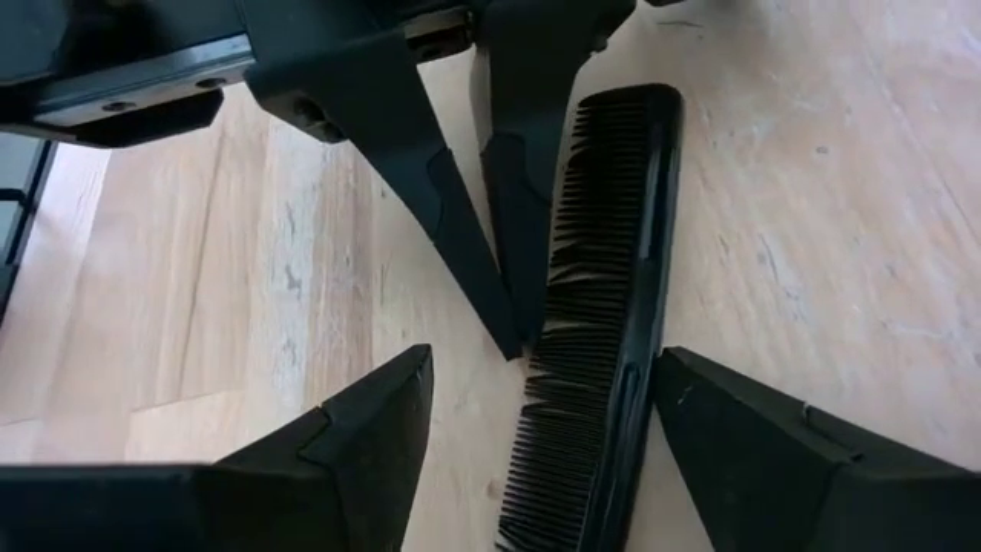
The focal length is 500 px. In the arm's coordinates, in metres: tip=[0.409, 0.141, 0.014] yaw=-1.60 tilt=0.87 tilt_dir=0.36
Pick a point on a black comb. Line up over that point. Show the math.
Black comb: at (577, 454)
Spot straight below the gripper: (555, 374)
Offset right in the picture ≈ 0.004 m
Offset up in the picture ≈ -0.019 m
Picture right, in the arm's axes = (cos(yaw), sin(yaw)) = (cos(-1.60), sin(-1.60)) = (-0.029, -1.000)
Picture up, in the arm's axes = (-sin(yaw), cos(yaw)) = (1.000, -0.029)
Move = offset right × picture right + offset up × picture up = 0.004 × (-0.029, -1.000) + (-0.019) × (1.000, -0.029) = (-0.019, -0.003) m
New position = tip + move = (0.409, 0.141) + (-0.019, -0.003) = (0.390, 0.138) m
Length of the move = √((-0.019)² + (-0.003)²) = 0.019 m
Lined up before the move (within 0.02 m)? 0.019 < 0.02, so yes
